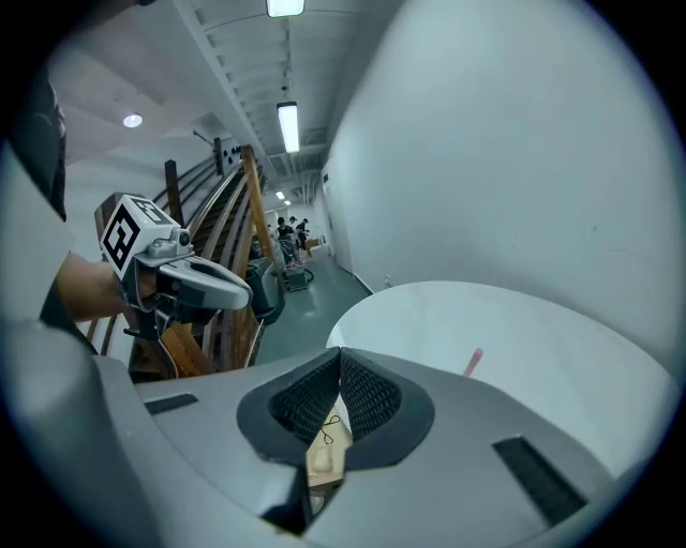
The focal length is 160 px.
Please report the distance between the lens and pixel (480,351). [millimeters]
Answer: In this image, the depth of pixel (480,351) is roughly 240 millimeters.
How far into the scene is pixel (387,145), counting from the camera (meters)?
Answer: Pixel (387,145) has a depth from the camera of 0.91 meters.
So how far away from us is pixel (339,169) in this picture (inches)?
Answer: Pixel (339,169) appears at a camera distance of 83 inches.
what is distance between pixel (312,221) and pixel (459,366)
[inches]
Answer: The real-world distance between pixel (312,221) and pixel (459,366) is approximately 172 inches.
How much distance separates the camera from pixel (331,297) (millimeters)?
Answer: In camera coordinates, pixel (331,297) has a depth of 2318 millimeters.
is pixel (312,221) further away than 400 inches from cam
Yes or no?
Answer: no
